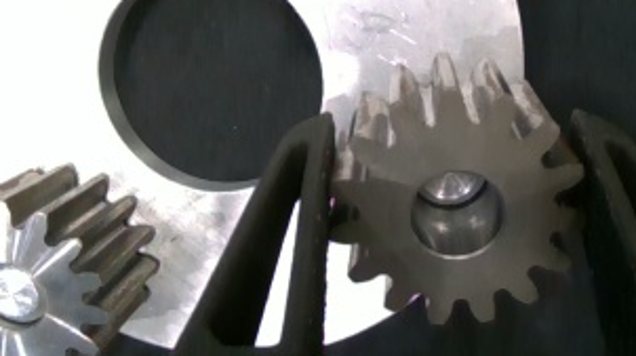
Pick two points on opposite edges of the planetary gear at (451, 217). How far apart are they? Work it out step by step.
Physical size ≈ 4.1 cm
Endpoints: (436, 323), (470, 85)
Apparent size = sqrt((470 - 436)^2 + (323 - 85)^2) = 240 px
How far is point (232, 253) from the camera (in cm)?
9.0
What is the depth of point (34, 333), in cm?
13.9
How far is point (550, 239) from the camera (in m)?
0.11
